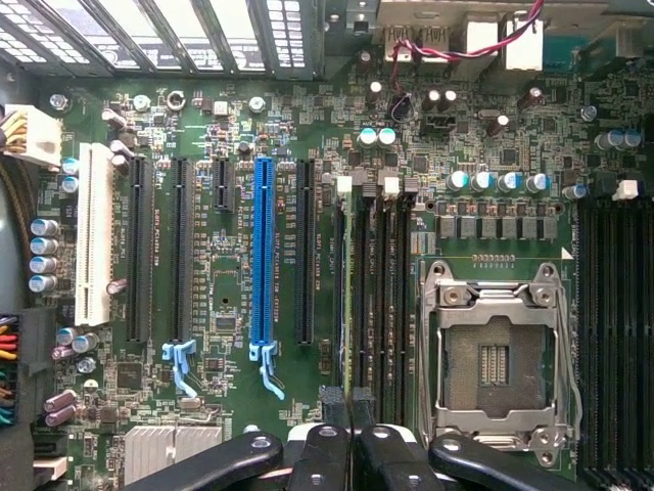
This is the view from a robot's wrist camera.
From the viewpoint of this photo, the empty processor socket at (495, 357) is 20.2 centimeters away.
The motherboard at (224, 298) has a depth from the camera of 20.4 centimeters.
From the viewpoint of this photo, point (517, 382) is 20.2 centimeters away.
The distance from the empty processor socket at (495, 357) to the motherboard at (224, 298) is 14.0 centimeters.
